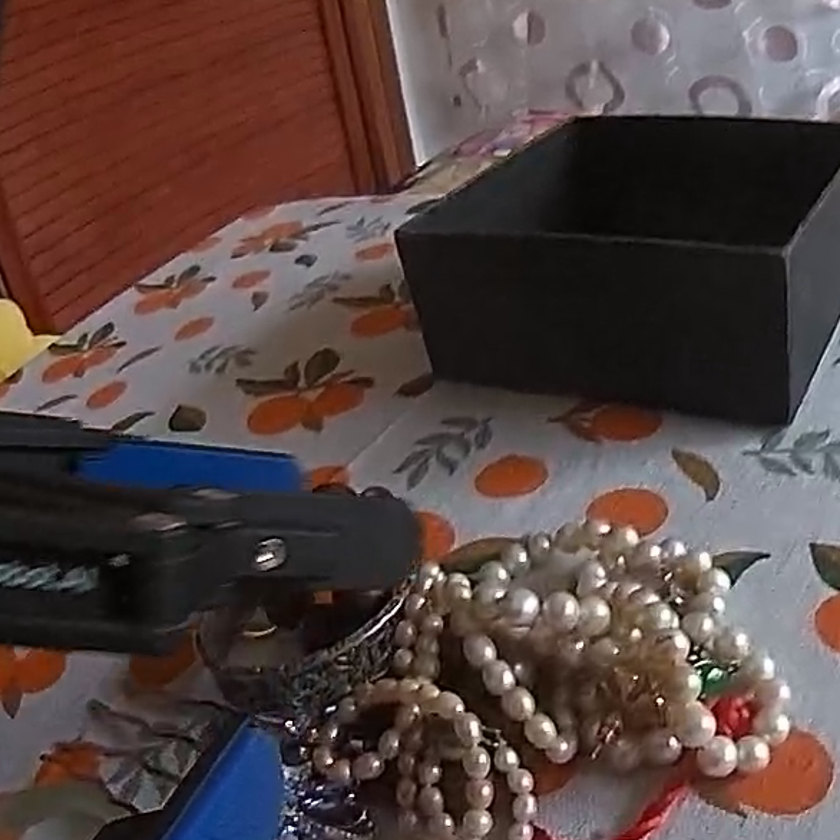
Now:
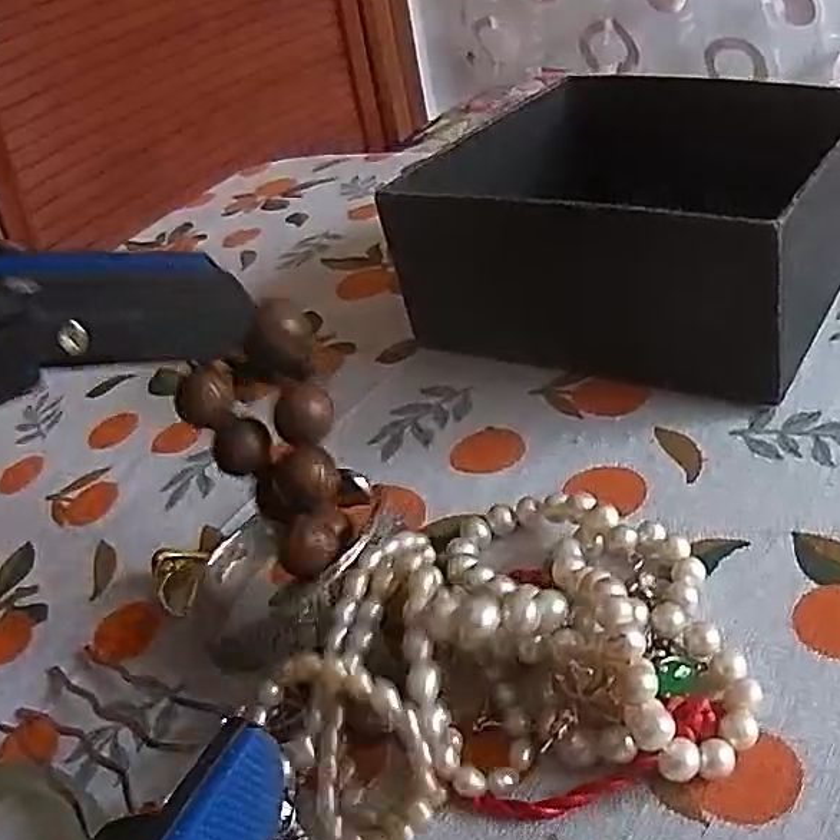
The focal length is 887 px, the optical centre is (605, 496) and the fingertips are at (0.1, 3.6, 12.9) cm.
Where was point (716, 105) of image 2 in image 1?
[716, 142]
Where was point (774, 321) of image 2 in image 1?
[783, 346]
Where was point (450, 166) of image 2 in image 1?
[462, 206]
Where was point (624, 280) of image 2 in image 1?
[640, 310]
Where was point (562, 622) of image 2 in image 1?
[602, 631]
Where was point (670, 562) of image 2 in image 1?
[694, 575]
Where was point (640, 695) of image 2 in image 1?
[683, 695]
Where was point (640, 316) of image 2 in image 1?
[652, 344]
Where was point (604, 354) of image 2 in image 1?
[618, 382]
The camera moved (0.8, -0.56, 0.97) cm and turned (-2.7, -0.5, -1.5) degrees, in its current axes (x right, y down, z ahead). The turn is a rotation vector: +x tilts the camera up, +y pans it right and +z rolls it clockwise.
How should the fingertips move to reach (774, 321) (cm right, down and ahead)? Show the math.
Same point in image 1: (783, 346)
Lens distortion: small
With the camera's turn undone = (783, 346) rotated by (2.7, 0.5, 1.5) degrees = (797, 307)
Disparity in x = 797 - 774 = 23 px
Pixels from centre = 797 - 605 = 192 px
Depth = (focal length * move right - pixels from centre * move ahead) / disparity = (887 * 0.8 - 192 * 0.97) / 23 = (709.6 - 186.24) / 23 = 523.36 / 23 = 22.8 cm
Right of the camera ≈ 4.5 cm
Down from the camera ≈ -4.6 cm
From the fingertips = (right, down, depth) - fingertips = (4.5, -4.6, 22.8) - (0.1, 3.6, 12.9) = (4.4, -8.2, 9.9) cm
Would closing now pinch that exact spot? no
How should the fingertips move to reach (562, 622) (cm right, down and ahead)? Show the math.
Same point in image 1: (602, 631)
Lens distortion: small
With the camera's turn undone = (602, 631) rotated by (2.7, 0.5, 1.5) degrees = (607, 588)
Disparity in x = 607 - 562 = 45 px
Pixels from centre = 607 - 605 = 2 px
Depth = (focal length * move right - pixels from centre * move ahead) / disparity = (887 * 0.8 - 2 * 0.97) / 45 = (709.6 - 1.94) / 45 = 707.66 / 45 = 15.7 cm
Right of the camera = (x - centre x) * depth / focal length = (562 - 605) * 15.7 / 887 = -0.8 cm
Down from the camera = (y - centre y) * depth / focal length = (622 - 496) * 15.7 / 887 = 2.2 cm
From the fingertips = (right, down, depth) - fingertips = (-0.8, 2.2, 15.7) - (0.1, 3.6, 12.9) = (-0.9, -1.4, 2.8) cm
Would closing now pinch that exact spot? no
